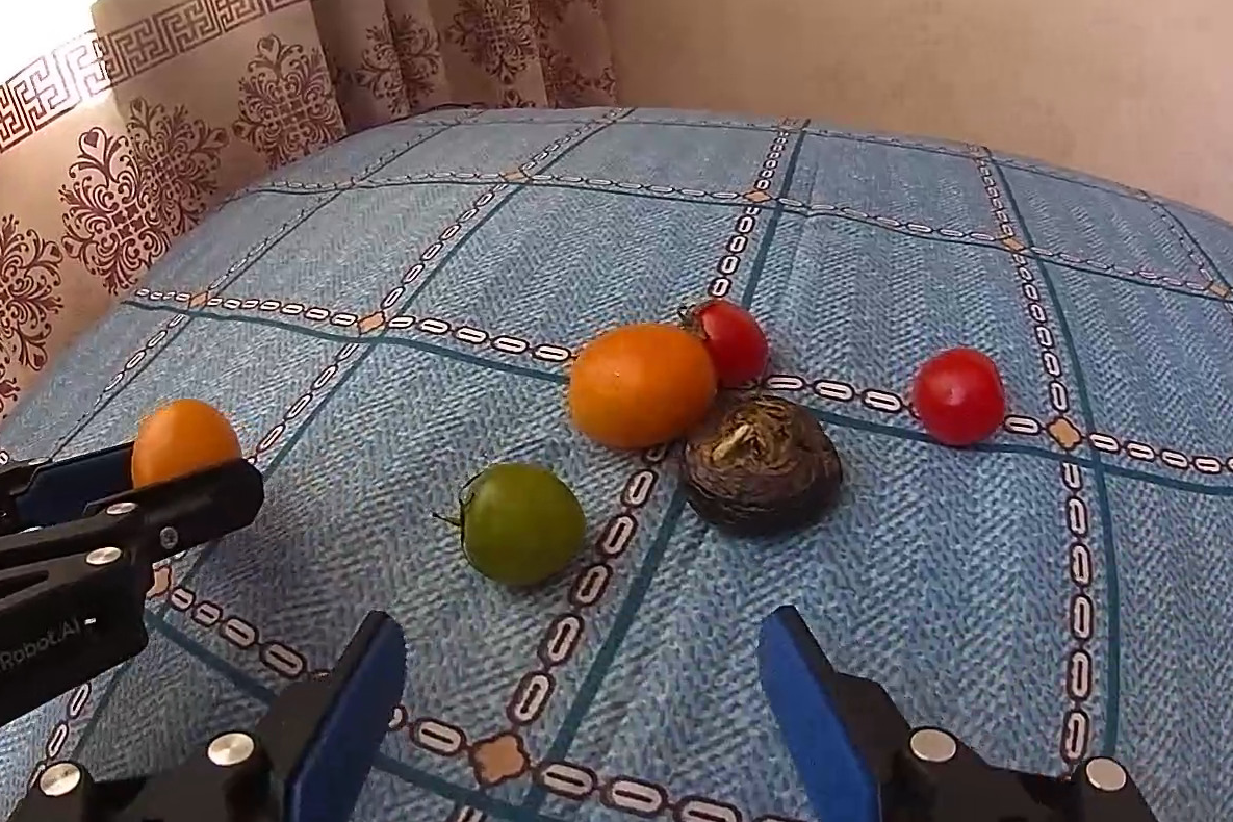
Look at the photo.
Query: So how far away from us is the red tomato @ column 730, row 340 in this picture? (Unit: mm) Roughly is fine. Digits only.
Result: 181
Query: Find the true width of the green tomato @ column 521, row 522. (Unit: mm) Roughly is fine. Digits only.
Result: 31
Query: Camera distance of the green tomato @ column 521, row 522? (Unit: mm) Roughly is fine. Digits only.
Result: 147
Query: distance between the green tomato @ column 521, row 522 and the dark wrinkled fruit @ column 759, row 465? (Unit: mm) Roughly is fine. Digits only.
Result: 58
